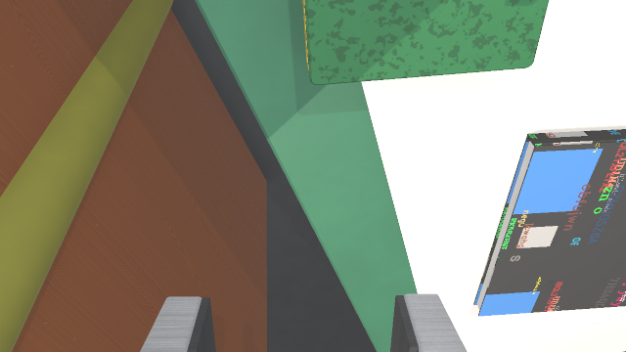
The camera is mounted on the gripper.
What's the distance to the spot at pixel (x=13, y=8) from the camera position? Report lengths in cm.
around 56 centimeters
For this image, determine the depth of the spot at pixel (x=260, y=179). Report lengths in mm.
around 1369 millimeters
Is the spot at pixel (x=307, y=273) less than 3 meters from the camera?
yes
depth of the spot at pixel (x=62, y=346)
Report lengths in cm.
around 47 centimeters
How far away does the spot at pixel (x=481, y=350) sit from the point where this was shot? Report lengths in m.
around 0.41 meters
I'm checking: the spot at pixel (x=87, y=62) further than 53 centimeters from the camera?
yes
